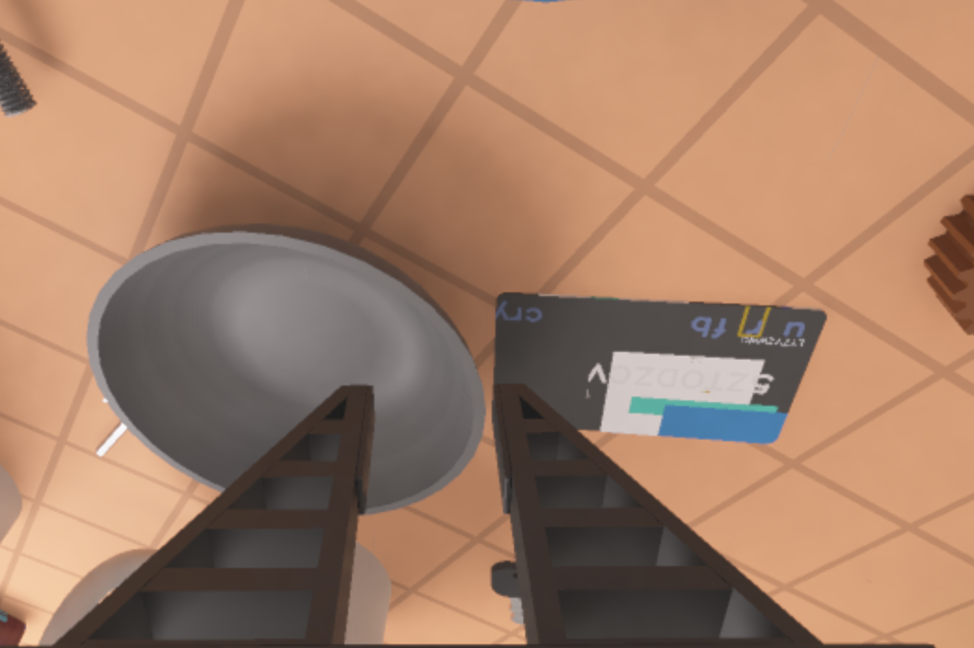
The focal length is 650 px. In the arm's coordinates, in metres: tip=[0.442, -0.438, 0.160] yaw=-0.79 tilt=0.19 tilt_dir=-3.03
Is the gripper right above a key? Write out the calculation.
Key: at (507, 587)
Where the gripper would land: (459, 220)
Error right in the picture ≈ 0.023 m
Error up in the picture ≈ -0.171 m
Picture right, in the arm's axes = (cos(yaw), sin(yaw)) = (cos(-0.79), sin(-0.79)) = (0.704, -0.710)
Picture up, in the arm's axes = (-sin(yaw), cos(yaw)) = (0.710, 0.704)
Move = error right * picture right + error up * picture up = 0.023 * (0.704, -0.710) + (-0.171) * (0.710, 0.704) = (-0.105, -0.137) m
Goal = tip + move = (0.442, -0.438) + (-0.105, -0.137) = (0.337, -0.575) m
Distance to move = sqrt((-0.105)^2 + (-0.137)^2) = 0.173 m
Lined up (within 0.02 m)? 0.173 >= 0.02, so no
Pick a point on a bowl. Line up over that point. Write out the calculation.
Bowl: at (278, 352)
Where the gripper would land: (459, 220)
Error right in the picture ≈ -0.054 m
Error up in the picture ≈ -0.050 m
Picture right, in the arm's axes = (cos(yaw), sin(yaw)) = (cos(-0.79), sin(-0.79)) = (0.704, -0.710)
Picture up, in the arm's axes = (-sin(yaw), cos(yaw)) = (0.710, 0.704)
Move = error right * picture right + error up * picture up = -0.054 * (0.704, -0.710) + (-0.050) * (0.710, 0.704) = (-0.074, 0.003) m
Goal = tip + move = (0.442, -0.438) + (-0.074, 0.003) = (0.368, -0.435) m
Distance to move = sqrt((-0.074)^2 + 0.003^2) = 0.074 m
Already lined up (within 0.02 m)? 0.074 >= 0.02, so no
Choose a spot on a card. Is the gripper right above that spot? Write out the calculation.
Card: at (658, 362)
Where the gripper would land: (459, 220)
Error right in the picture ≈ 0.058 m
Error up in the picture ≈ -0.044 m
Picture right, in the arm's axes = (cos(yaw), sin(yaw)) = (cos(-0.79), sin(-0.79)) = (0.704, -0.710)
Picture up, in the arm's axes = (-sin(yaw), cos(yaw)) = (0.710, 0.704)
Move = error right * picture right + error up * picture up = 0.058 * (0.704, -0.710) + (-0.044) * (0.710, 0.704) = (0.010, -0.072) m
Goal = tip + move = (0.442, -0.438) + (0.010, -0.072) = (0.452, -0.510) m
Distance to move = sqrt(0.010^2 + (-0.072)^2) = 0.073 m
Lined up (within 0.02 m)? 0.073 >= 0.02, so no
